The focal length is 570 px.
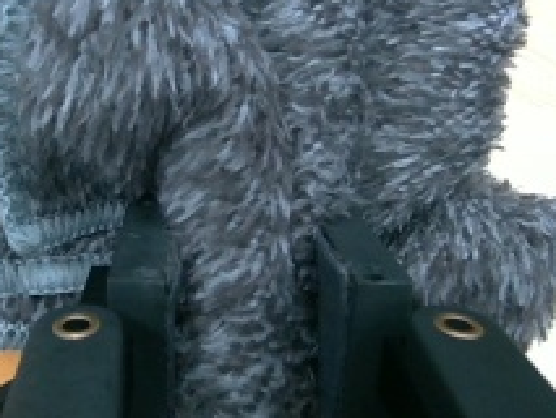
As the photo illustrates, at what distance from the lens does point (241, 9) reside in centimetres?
8.6

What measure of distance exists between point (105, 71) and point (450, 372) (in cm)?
5.7

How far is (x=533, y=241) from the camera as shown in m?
0.100

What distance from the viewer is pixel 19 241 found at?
8.3cm

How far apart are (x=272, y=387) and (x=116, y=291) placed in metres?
0.029

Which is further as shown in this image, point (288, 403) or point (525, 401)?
point (288, 403)

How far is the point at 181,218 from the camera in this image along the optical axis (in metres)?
0.084

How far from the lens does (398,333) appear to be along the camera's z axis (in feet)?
0.250

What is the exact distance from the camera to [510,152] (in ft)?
0.781

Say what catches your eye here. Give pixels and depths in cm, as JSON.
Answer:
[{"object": "fuzzy grey cloth", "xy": [288, 56], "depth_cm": 8.9}]

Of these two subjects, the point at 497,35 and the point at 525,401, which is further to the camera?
the point at 497,35

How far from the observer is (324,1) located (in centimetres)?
8.9

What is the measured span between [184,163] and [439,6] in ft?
0.158

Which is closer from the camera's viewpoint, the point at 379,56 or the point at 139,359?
the point at 139,359

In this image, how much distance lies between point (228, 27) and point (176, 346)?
0.152 ft

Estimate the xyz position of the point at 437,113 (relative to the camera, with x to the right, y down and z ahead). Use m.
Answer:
(0.025, -0.016, 0.098)

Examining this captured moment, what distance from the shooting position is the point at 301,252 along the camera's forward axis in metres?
0.090

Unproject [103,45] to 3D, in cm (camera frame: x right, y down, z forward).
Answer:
(-2.4, -2.3, 7.6)
